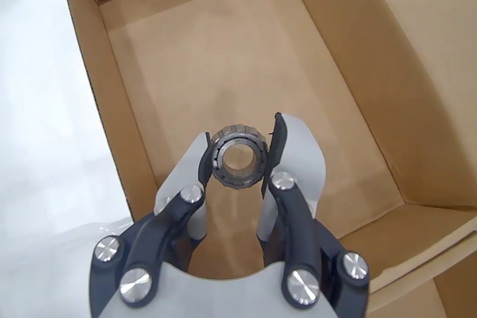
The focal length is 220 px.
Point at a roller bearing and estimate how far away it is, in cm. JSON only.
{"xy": [238, 134], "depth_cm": 11.7}
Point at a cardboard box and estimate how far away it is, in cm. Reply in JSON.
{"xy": [218, 49], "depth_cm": 21.4}
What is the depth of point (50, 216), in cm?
19.4
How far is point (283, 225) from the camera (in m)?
0.08
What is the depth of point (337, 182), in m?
0.19
